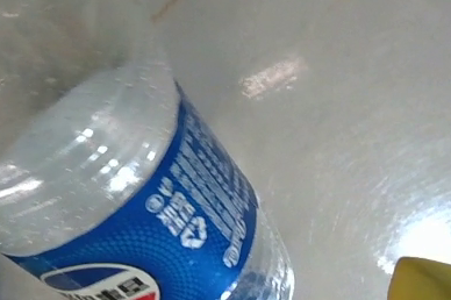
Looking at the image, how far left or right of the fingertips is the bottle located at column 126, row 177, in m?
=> 0.008 meters left
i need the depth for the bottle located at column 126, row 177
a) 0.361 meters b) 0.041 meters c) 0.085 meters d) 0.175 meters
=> c)
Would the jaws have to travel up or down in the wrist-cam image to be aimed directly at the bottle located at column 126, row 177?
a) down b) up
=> b)
